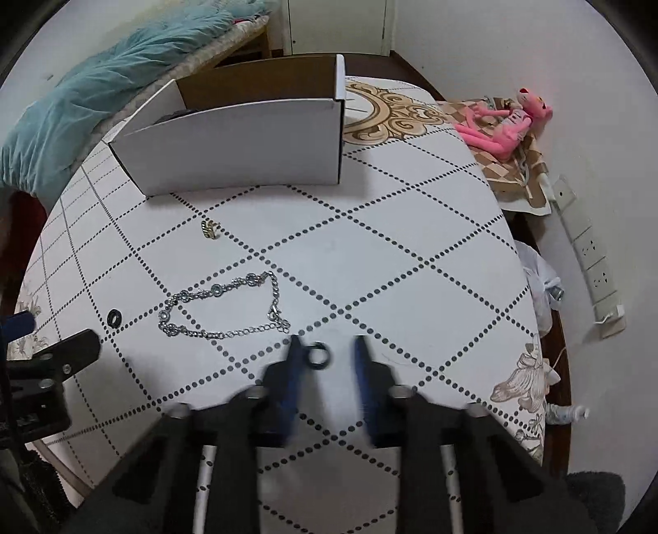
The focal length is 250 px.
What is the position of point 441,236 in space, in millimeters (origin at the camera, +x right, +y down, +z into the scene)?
(78, -29, 161)

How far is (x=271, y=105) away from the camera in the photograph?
0.387 feet

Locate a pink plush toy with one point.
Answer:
(505, 123)

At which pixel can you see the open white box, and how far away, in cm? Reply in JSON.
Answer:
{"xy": [247, 139], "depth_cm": 14.0}

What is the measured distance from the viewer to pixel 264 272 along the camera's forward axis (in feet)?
0.480

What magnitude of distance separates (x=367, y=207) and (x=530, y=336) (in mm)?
147

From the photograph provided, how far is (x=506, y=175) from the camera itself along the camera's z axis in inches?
20.26

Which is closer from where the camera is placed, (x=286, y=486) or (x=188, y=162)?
(x=286, y=486)

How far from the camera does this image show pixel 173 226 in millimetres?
166

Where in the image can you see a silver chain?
(221, 306)

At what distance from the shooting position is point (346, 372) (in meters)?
0.124

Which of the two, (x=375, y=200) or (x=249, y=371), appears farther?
(x=375, y=200)

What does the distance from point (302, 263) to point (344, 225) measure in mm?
39

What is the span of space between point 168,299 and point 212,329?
0.135ft

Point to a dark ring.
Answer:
[318,354]

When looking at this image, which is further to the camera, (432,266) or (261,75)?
(261,75)

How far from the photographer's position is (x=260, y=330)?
0.133 meters

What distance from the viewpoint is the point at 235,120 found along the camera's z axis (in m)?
0.125

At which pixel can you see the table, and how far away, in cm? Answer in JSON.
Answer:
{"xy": [411, 254], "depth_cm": 15.5}

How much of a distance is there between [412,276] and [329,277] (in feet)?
0.165

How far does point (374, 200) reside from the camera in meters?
0.173

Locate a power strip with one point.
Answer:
(587,262)

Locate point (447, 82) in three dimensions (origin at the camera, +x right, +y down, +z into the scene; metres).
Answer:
(0.634, -1.043, 0.924)
